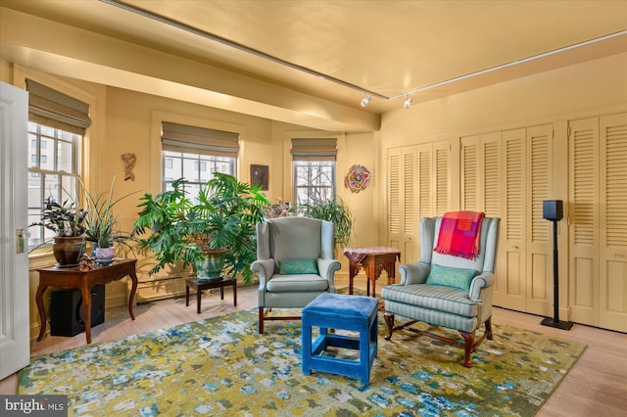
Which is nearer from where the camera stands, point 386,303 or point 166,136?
point 386,303

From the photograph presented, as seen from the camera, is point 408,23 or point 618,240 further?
point 618,240

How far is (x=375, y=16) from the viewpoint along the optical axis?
2.64 m

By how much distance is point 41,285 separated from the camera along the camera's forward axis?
2.93 meters

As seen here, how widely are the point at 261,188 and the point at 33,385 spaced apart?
346 centimetres

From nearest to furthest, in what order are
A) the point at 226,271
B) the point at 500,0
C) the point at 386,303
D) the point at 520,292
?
1. the point at 500,0
2. the point at 386,303
3. the point at 520,292
4. the point at 226,271

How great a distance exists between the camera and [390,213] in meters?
5.20

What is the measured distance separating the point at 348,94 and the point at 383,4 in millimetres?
1973

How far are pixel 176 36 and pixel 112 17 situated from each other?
0.49m

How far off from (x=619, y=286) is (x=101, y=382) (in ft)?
14.8

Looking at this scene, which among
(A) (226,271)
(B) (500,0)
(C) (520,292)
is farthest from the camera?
(A) (226,271)

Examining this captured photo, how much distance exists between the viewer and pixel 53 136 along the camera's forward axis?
3443 millimetres

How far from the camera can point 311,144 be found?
5520mm

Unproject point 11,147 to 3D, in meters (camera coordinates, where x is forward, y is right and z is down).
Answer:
(2.48, -2.22, -0.45)

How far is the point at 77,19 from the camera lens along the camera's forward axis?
104 inches

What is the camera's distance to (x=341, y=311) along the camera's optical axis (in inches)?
92.6

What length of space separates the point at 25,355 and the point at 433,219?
3.64 metres

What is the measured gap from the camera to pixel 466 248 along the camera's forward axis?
301cm

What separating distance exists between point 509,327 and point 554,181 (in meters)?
1.63

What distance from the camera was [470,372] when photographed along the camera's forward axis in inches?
94.7

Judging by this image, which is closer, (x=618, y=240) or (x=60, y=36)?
(x=60, y=36)

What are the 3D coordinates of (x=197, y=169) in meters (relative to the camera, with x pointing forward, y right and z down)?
(4.89, -1.68, -0.56)

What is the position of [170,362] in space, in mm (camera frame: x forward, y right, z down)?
(2570, -1085, 1175)
